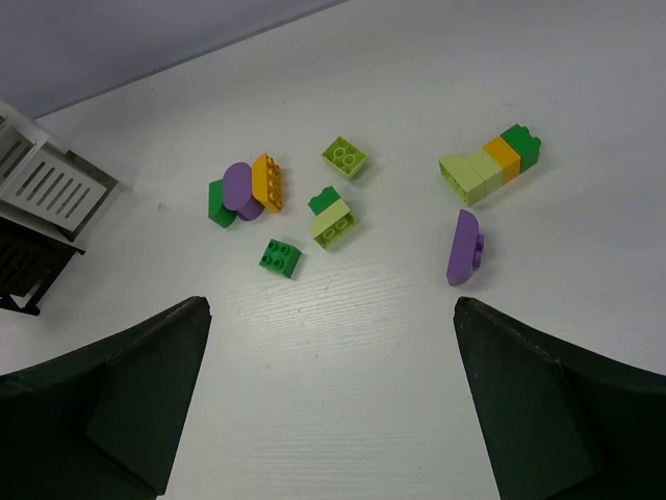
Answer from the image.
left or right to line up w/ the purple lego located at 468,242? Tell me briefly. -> From what I can see, right.
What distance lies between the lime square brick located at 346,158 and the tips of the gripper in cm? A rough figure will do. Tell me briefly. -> The lime square brick located at 346,158 is 31 cm away.
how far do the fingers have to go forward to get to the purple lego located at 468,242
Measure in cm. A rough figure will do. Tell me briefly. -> The purple lego located at 468,242 is 15 cm ahead.
